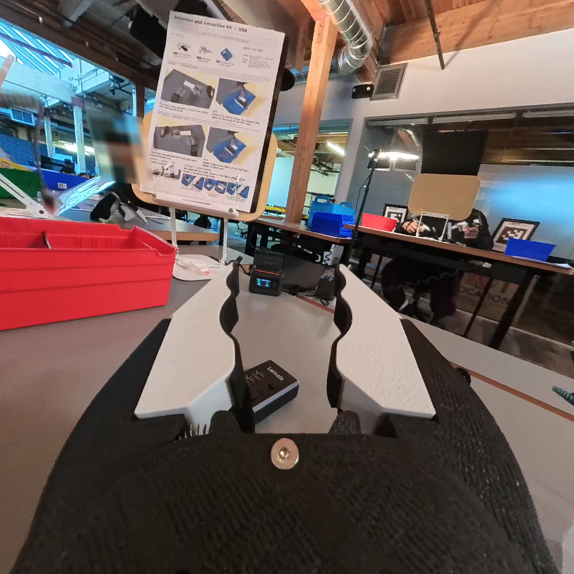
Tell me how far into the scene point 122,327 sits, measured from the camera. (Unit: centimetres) 33.5 cm
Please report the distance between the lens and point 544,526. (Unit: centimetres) 18.7 cm
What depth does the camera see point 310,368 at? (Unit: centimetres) 32.4 cm
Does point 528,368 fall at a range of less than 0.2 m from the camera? No
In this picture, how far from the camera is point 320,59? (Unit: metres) 2.634 m
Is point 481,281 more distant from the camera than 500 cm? No
